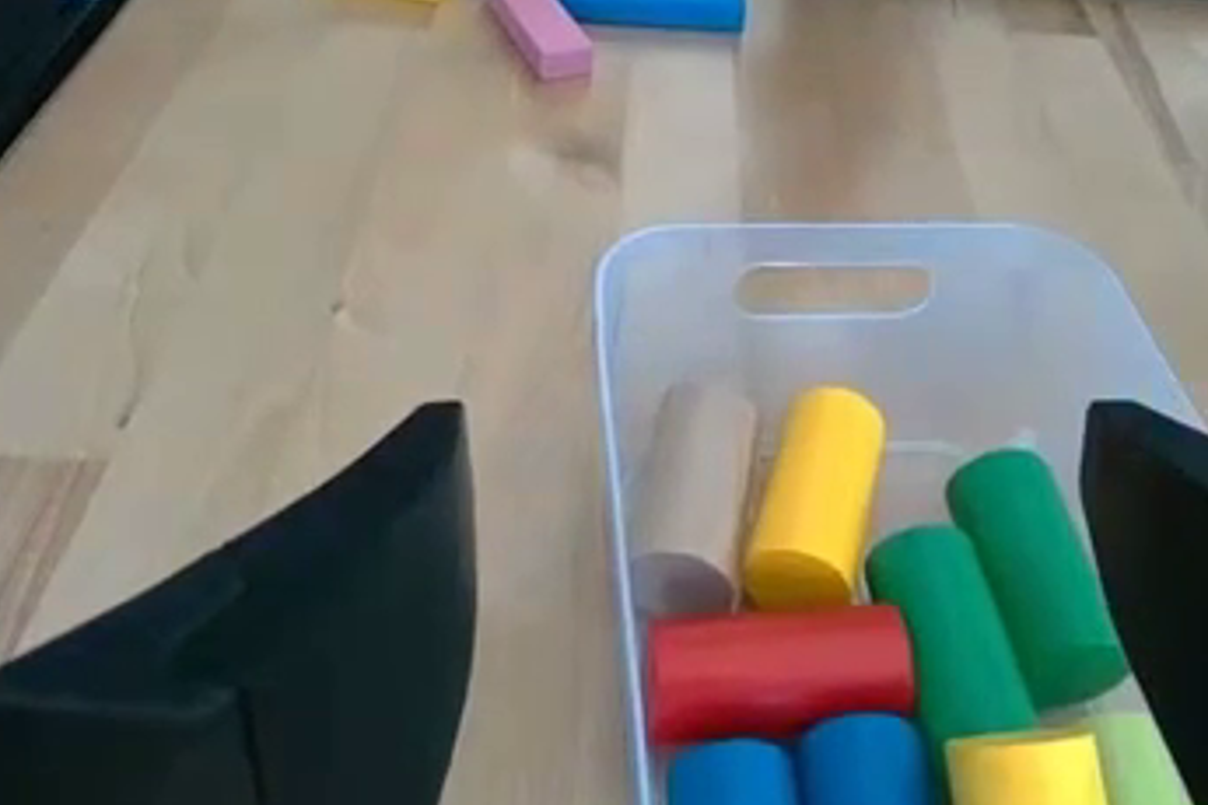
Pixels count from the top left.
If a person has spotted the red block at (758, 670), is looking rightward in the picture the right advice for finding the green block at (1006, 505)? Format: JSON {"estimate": "yes"}
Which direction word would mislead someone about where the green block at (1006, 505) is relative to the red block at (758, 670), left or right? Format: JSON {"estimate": "left"}
